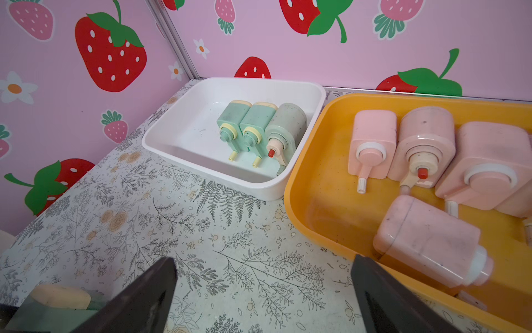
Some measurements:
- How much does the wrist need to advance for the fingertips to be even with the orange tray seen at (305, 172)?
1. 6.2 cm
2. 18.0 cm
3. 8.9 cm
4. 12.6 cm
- 2
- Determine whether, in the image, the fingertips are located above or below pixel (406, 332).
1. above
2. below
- 1
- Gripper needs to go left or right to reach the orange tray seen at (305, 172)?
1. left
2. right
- 2
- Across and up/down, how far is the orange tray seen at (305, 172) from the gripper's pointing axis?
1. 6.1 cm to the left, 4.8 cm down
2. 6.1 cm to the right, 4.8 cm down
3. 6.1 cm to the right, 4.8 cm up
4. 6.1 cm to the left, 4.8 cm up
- 2
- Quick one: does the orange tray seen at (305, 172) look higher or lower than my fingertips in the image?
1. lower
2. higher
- 2
